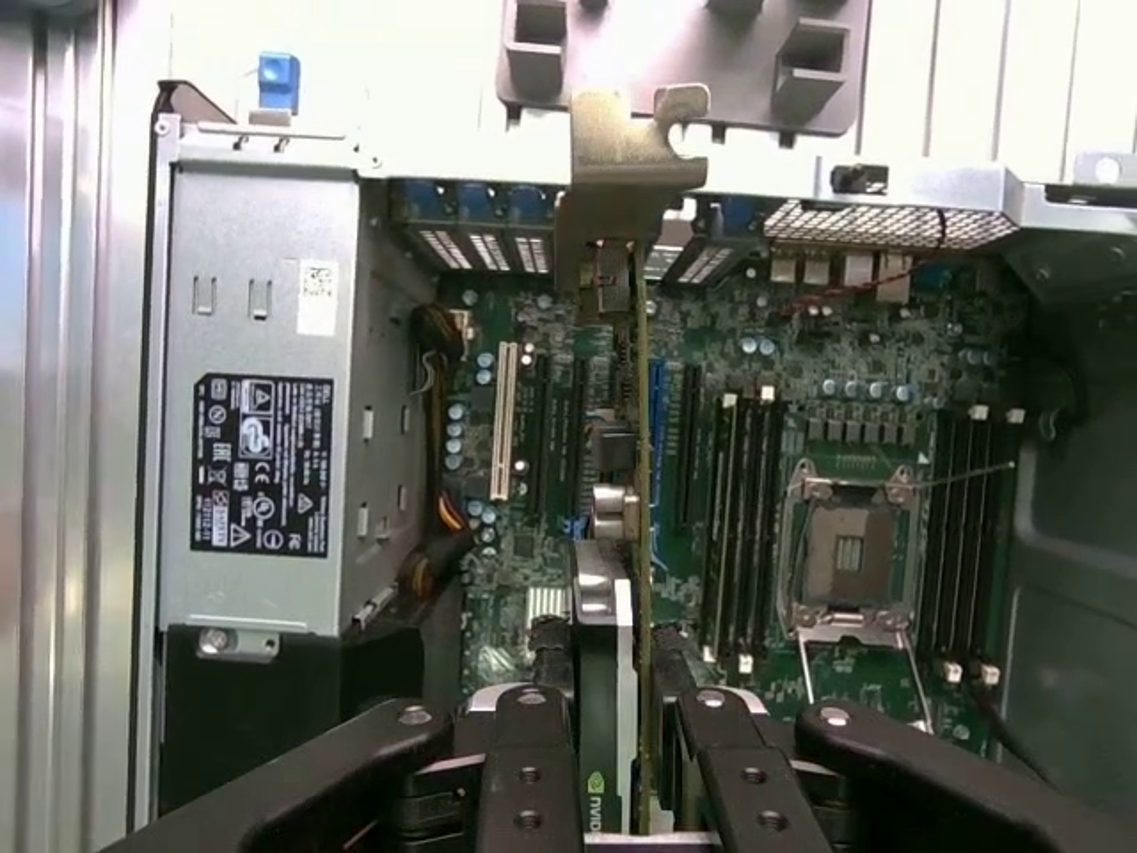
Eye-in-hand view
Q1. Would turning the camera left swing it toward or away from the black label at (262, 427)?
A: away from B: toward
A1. B

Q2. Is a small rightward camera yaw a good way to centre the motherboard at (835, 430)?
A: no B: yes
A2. B

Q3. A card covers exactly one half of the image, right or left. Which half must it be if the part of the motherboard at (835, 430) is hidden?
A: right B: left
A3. A

